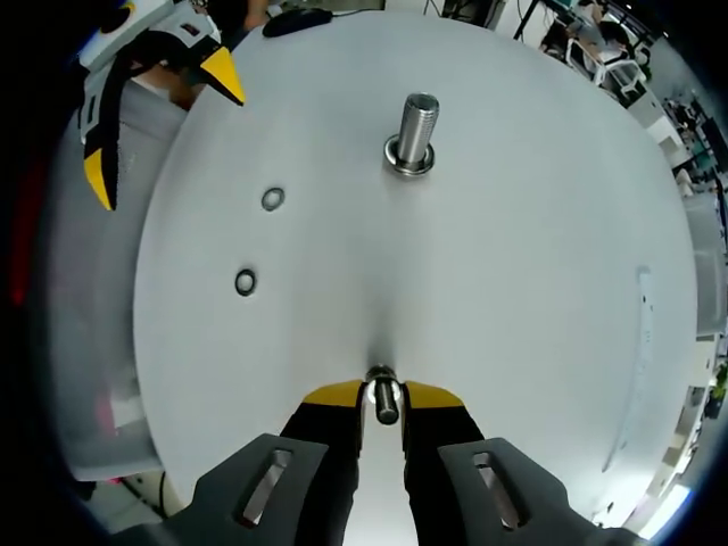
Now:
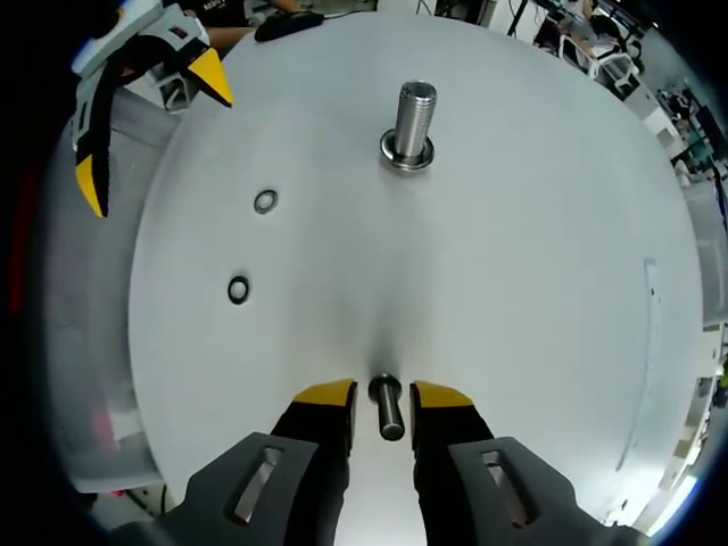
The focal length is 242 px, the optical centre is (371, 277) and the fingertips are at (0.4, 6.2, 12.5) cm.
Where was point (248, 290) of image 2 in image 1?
[254, 283]
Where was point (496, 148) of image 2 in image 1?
[496, 154]
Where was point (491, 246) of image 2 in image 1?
[485, 250]
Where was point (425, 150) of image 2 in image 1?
[427, 156]
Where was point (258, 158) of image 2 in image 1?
[266, 156]
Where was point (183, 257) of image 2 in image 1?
[191, 250]
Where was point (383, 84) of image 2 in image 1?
[388, 87]
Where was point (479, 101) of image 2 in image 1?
[482, 107]
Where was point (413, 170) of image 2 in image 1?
[414, 175]
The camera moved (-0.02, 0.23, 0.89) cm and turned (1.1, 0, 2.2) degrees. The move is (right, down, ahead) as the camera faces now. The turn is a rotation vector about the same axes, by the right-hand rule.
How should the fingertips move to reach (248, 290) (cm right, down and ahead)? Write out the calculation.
In image 1: (254, 283)
Lens distortion: small
Without the rotation = (254, 283) rotated by (-1.1, 0, -2.2) degrees = (254, 292)
Disparity in x = 254 - 248 = 6 px, too small to triangulate
Depth: about 14.3 cm
Right of the camera: about -8.0 cm
Down from the camera: about 0.8 cm
From the fingertips = (right, down, depth) - fingertips = (-8.0, 0.8, 14.3) - (0.4, 6.2, 12.5) = (-8.4, -5.4, 1.8) cm
Would closing now pinch that exact spot? no
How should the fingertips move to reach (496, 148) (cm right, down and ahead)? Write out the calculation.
In image 1: (496, 154)
Lens distortion: too large to triangulate
Depth: about 16.0 cm
Right of the camera: about 10.3 cm
Down from the camera: about -10.7 cm
From the fingertips = (right, down, depth) - fingertips = (10.3, -10.7, 16.0) - (0.4, 6.2, 12.5) = (9.9, -16.9, 3.5) cm
Would closing now pinch that exact spot? no
